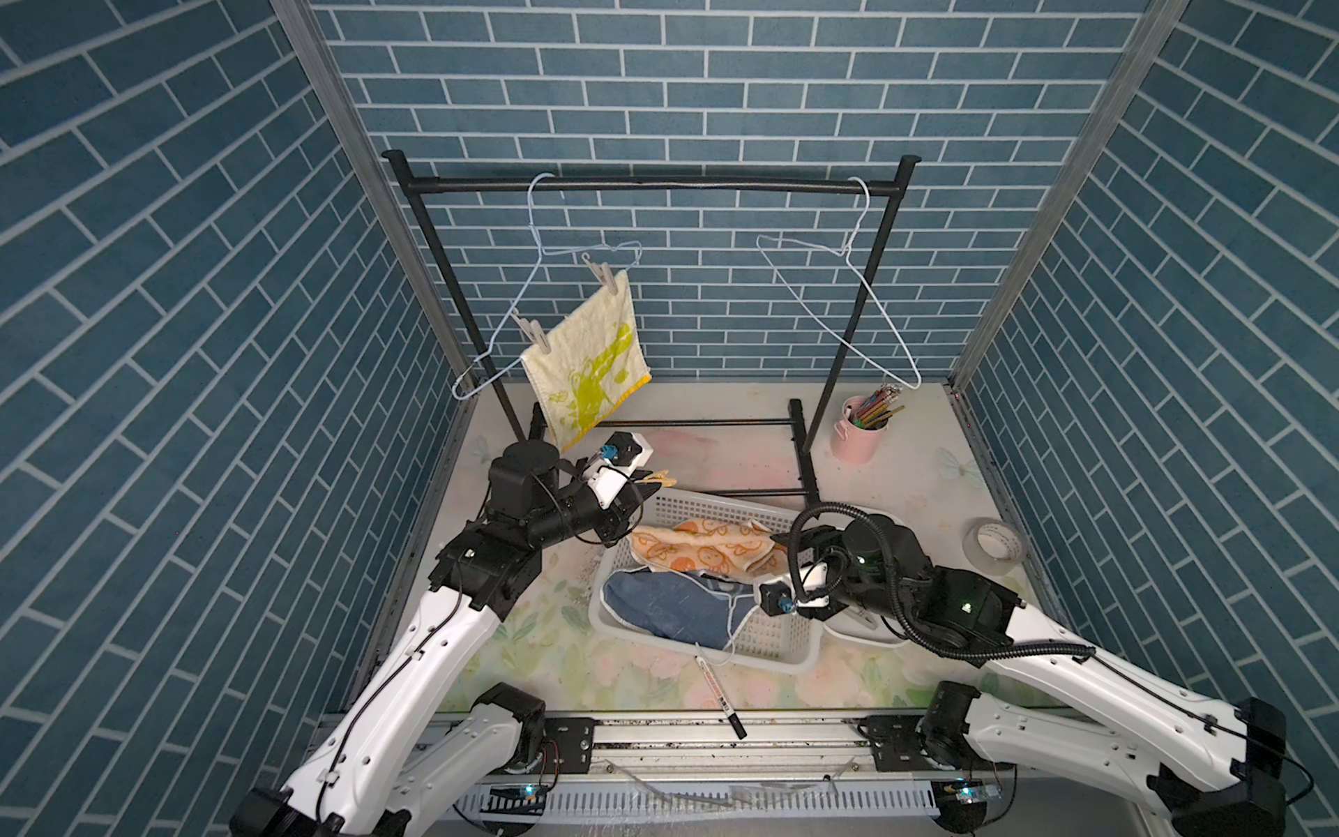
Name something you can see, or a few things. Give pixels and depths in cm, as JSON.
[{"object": "clear tape roll", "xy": [997, 547], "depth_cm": 96.5}]
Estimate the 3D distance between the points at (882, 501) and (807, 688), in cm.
39.9
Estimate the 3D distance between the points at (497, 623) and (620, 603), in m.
0.334
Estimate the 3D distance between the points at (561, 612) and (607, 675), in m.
0.136
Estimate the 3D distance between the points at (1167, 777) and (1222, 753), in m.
0.112
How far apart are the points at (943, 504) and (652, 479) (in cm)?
66.2
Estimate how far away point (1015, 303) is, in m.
1.071
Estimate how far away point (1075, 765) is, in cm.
53.7
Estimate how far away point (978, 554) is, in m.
0.919
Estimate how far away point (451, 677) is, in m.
0.464
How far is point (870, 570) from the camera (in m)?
0.538
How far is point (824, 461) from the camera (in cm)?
110.7
